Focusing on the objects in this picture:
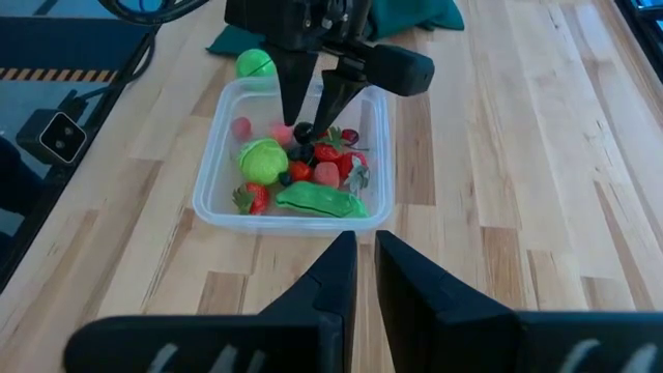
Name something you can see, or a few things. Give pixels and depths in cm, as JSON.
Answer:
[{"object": "dark berries", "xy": [303, 133], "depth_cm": 37.4}]

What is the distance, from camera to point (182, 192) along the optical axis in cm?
36.2

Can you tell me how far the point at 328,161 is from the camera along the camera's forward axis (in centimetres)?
34.8

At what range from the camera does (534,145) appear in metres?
0.397

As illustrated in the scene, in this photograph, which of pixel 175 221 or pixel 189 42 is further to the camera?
pixel 189 42

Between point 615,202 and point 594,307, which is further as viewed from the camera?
point 615,202

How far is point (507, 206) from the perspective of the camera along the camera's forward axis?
35.5 cm

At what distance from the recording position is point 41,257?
1.066 ft

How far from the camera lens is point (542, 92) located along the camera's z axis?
1.449 feet

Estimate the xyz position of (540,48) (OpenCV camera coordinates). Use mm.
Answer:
(298, -206, 489)

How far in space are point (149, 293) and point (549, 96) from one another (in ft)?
1.699

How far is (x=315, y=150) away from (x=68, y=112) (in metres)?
0.292

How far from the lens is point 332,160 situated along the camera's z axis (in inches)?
13.65

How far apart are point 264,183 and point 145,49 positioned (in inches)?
12.18

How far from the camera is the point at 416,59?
0.261m

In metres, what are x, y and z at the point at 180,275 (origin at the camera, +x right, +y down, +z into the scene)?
(-0.147, 0.081, 0.317)

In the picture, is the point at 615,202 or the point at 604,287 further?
the point at 615,202

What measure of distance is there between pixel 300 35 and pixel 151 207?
9.29 inches
